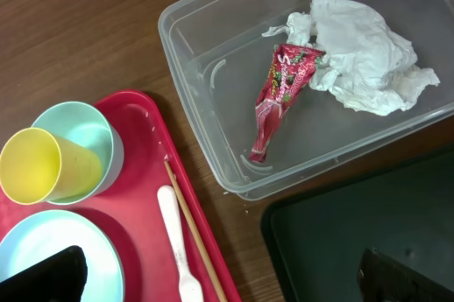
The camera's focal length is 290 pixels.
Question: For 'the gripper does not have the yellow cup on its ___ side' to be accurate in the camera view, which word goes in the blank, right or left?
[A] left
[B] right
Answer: B

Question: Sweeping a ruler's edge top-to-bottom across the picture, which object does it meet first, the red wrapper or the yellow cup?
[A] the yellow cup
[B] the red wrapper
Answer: B

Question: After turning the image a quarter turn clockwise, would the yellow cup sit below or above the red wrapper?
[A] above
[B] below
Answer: A

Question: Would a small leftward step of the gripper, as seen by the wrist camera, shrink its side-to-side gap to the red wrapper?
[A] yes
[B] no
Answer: B

